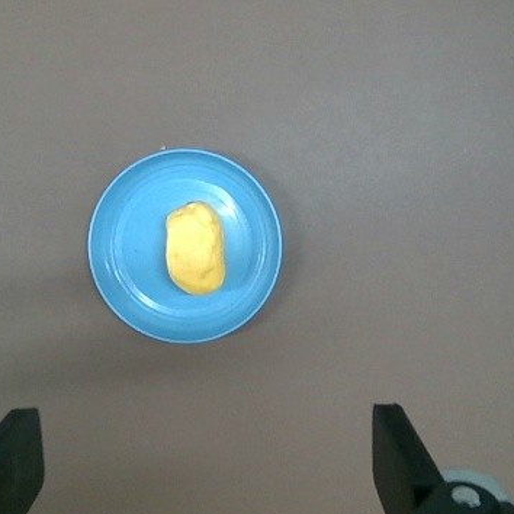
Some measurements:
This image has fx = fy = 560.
Which half, top or bottom, does the light-blue plate at (127,244) occupy after the frame is given a three-quarter turn anticlockwise?
=> top
If the hand sits mid-frame, which side of it, right or left, has more room to spare because of the light-blue plate at (127,244)?
=> right
